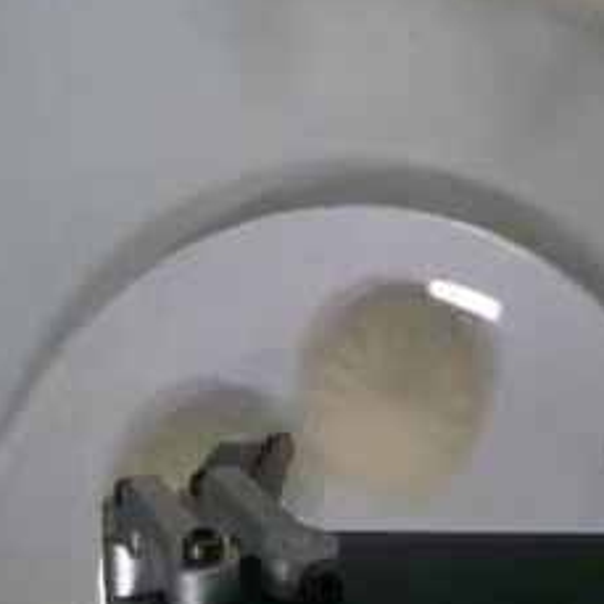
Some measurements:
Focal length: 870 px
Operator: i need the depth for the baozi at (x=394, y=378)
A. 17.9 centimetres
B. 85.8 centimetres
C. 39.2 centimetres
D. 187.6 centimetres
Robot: C
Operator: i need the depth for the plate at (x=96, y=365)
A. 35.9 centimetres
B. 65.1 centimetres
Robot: A
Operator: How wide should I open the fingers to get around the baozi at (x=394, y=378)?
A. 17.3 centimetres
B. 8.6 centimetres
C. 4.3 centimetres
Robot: B
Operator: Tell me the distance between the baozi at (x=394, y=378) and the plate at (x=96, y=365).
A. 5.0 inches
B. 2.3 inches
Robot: A
